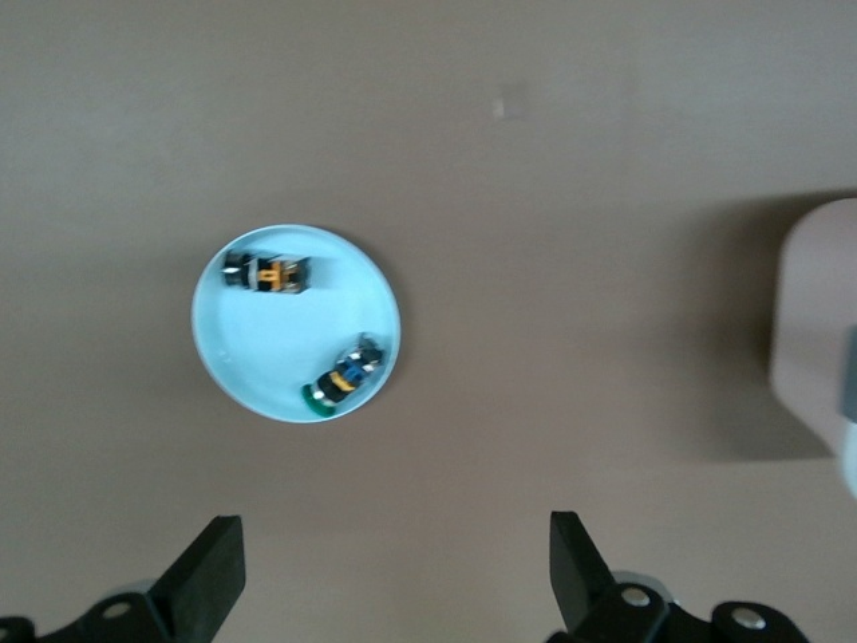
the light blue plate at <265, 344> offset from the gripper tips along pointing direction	32 cm
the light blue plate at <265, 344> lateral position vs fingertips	Left by 15 cm
